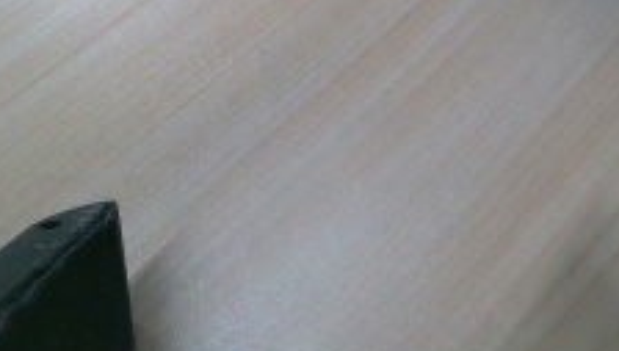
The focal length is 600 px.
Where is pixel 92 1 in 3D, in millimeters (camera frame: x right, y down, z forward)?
(-51, -41, 144)

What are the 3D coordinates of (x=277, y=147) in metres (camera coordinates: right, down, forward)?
(-0.006, -0.006, 0.123)

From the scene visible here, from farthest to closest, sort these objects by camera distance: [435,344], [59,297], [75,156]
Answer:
1. [75,156]
2. [435,344]
3. [59,297]

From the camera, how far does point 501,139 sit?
0.401 ft

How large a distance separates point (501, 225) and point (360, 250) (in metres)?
0.03

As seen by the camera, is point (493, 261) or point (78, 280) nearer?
point (78, 280)

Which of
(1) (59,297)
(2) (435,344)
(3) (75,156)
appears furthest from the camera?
(3) (75,156)

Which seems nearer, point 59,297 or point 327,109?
point 59,297

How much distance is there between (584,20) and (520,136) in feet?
0.12

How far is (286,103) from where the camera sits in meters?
0.13

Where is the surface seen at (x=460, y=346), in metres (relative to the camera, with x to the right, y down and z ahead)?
(0.026, 0.030, 0.102)

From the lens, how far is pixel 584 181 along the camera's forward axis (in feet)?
0.38

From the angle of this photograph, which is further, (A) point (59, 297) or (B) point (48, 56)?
(B) point (48, 56)

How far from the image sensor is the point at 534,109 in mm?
125

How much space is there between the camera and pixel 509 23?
137 millimetres

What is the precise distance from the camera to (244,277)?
11.0 centimetres

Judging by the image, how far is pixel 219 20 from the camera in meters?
0.14

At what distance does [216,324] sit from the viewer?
106 mm

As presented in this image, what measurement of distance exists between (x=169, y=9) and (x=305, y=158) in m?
0.05

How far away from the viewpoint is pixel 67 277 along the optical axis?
7.5 cm

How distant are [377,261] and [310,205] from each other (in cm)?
1.7

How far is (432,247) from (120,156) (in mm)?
65

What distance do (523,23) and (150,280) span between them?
0.323ft
